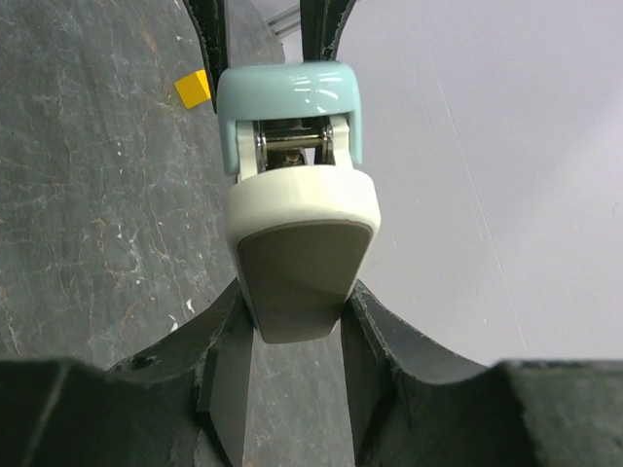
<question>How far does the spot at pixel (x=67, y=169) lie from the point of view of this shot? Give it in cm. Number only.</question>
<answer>23.9</answer>
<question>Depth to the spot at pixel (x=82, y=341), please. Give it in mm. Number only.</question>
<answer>216</answer>
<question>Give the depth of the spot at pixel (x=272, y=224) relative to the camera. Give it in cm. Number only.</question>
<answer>7.3</answer>
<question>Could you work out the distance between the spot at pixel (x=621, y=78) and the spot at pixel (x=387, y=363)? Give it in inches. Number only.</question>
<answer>27.3</answer>
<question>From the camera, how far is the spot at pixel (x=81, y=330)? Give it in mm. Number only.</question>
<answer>217</answer>
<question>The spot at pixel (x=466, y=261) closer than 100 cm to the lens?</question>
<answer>yes</answer>
